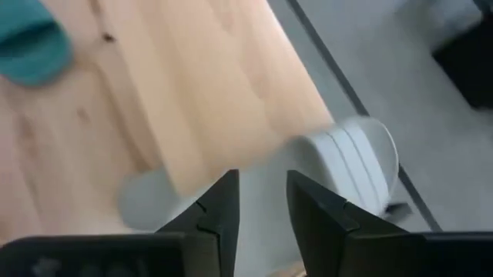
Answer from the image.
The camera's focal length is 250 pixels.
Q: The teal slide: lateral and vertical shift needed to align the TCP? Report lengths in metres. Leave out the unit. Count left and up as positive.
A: (0.310, 0.057)
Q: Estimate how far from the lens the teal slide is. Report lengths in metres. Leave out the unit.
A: 0.351
